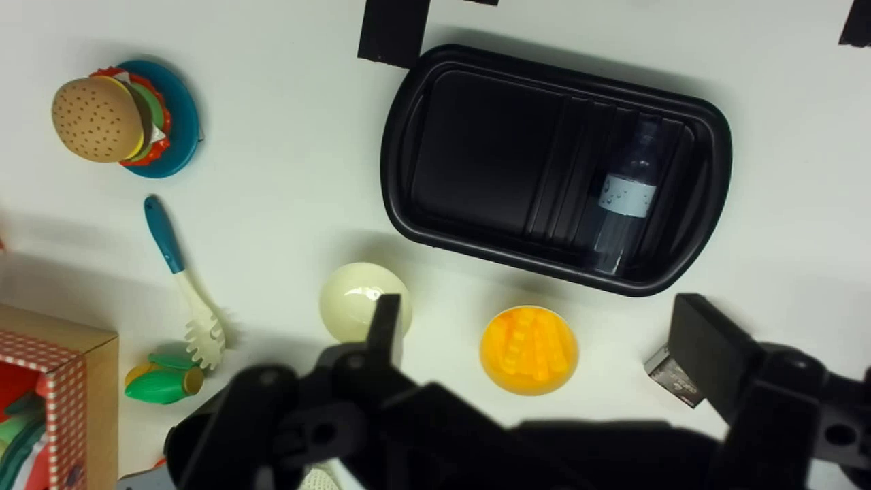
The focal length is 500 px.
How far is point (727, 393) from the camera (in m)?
0.129
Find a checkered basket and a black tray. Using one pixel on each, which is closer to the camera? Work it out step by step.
Checkered basket: pixel (68, 421), depth ≈ 46.7 cm
Black tray: pixel (486, 147), depth ≈ 40.6 cm
Compare the depths: 40.6 < 46.7
Closer to the camera: black tray
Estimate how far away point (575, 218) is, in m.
0.411
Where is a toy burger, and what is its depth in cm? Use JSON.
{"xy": [95, 120], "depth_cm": 38.1}
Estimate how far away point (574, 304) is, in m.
0.438
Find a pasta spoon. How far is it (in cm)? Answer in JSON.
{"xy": [166, 237], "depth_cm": 46.3}
